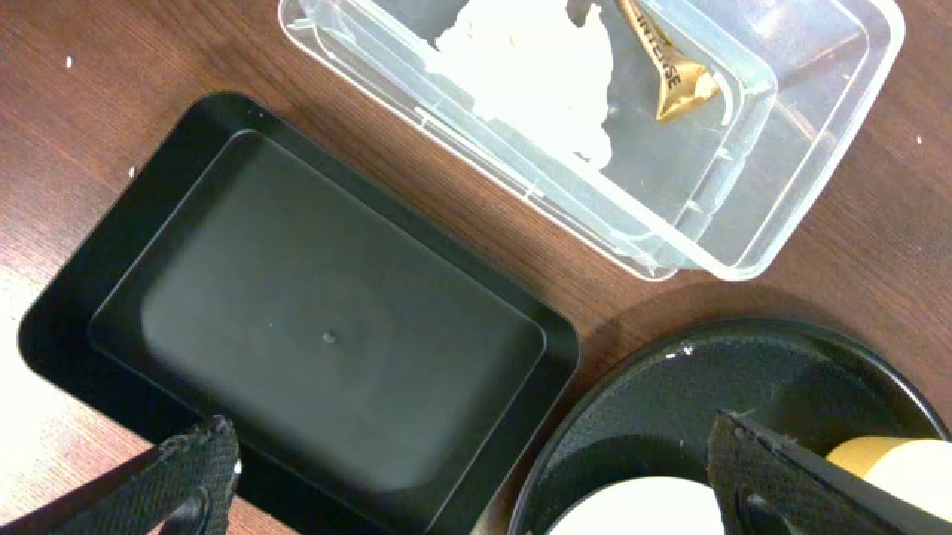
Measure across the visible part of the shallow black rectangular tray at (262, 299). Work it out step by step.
True span ≈ 27.8 cm
Opposite edges: (108, 211), (501, 482)
Span in the image = √((501 − 108)² + (482 − 211)²) = 477 px
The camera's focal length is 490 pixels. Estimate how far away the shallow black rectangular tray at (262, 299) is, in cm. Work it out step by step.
Distance from the camera = focal length × true span / span in the image = 490 × 27.8 / 477 = 28.6 cm
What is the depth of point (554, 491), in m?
0.329
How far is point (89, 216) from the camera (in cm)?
29.4
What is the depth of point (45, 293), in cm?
25.8
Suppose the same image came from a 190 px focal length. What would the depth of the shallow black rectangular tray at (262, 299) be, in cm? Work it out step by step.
Distance from the camera = focal length × true span / span in the image = 190 × 27.8 / 477 = 11.1 cm
